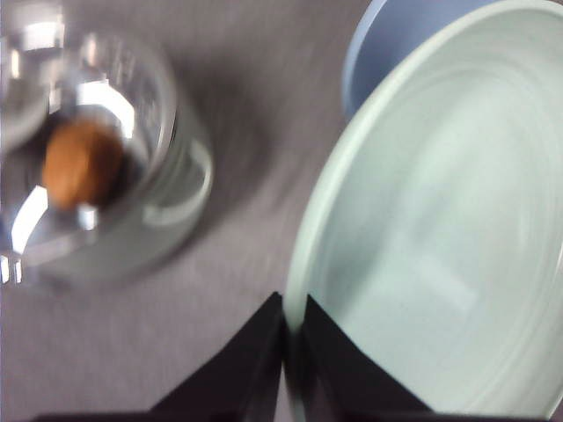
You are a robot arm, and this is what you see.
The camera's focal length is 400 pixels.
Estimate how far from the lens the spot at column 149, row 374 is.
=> 0.384 m.
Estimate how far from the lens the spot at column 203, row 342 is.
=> 0.390 m.
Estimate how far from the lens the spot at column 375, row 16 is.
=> 0.300 m.
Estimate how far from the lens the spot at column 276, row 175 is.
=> 0.446 m.
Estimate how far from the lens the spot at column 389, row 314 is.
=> 0.160 m.
